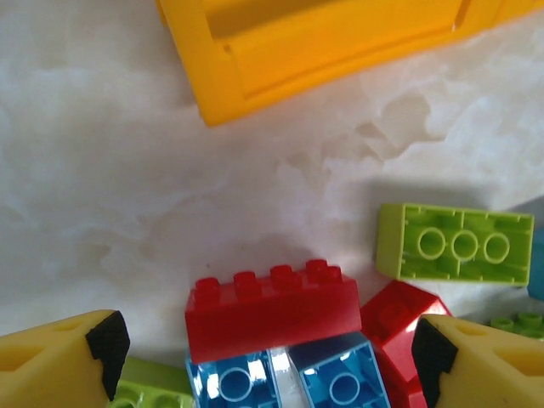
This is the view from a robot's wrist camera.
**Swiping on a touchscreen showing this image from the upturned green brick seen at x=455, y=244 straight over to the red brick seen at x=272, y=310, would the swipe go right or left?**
left

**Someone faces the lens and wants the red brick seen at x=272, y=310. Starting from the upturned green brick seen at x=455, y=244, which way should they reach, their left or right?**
right

